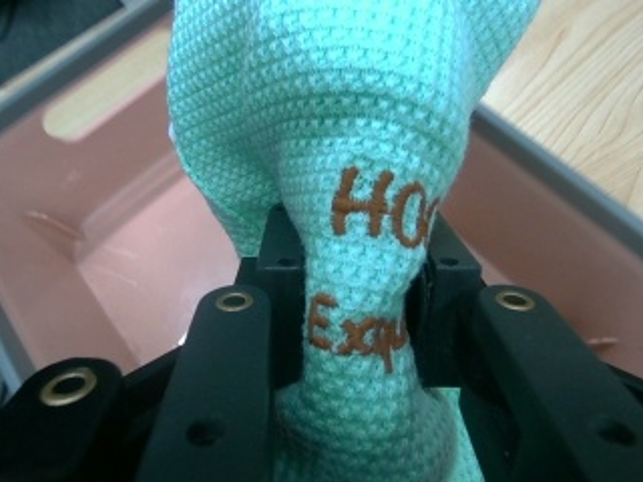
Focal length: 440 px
the green cloth near (x=336, y=129) depth (inches) ... 2.9
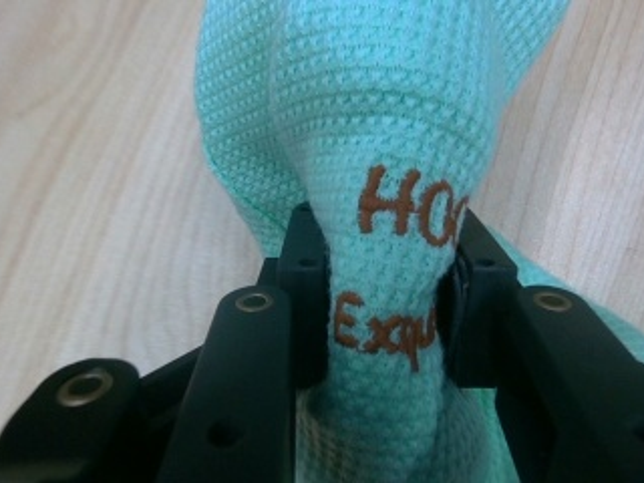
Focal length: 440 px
the cloth near (x=395, y=202) depth (inches) ... 2.8
